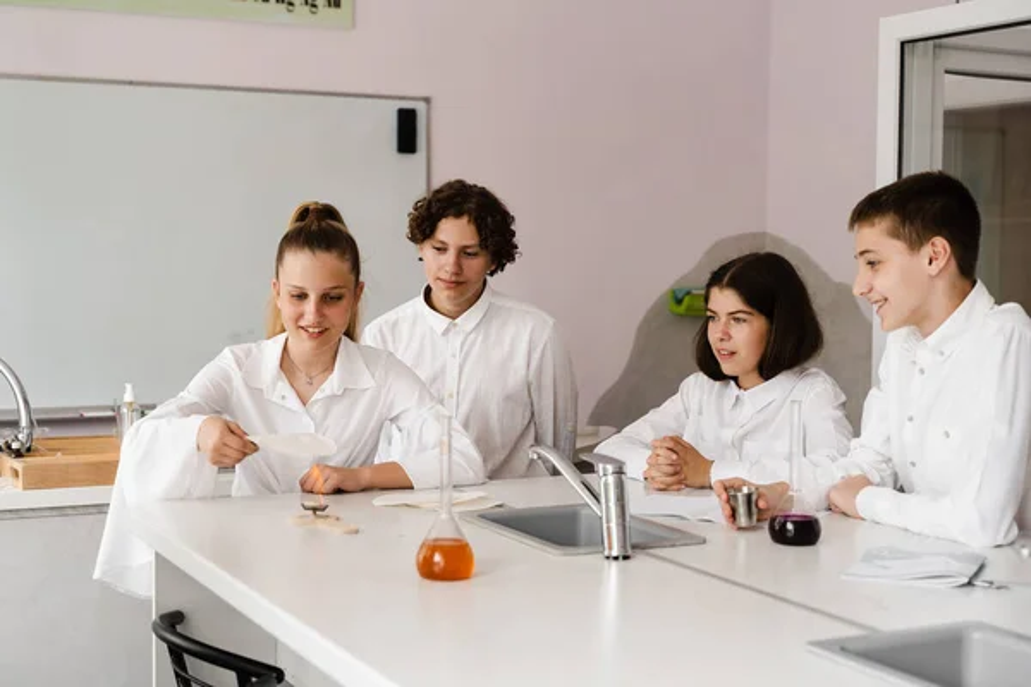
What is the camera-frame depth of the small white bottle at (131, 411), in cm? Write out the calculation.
Edge pixels: (123, 384), (123, 438)
Physical size across the line of sight ~ 13.8 cm
Size in pixels = 438 - 384 = 54 px
Focal length ~ 1380 px
Distance = focal length * physical size / size in pixels = 1380 * 13.8 / 54 = 352.7 cm
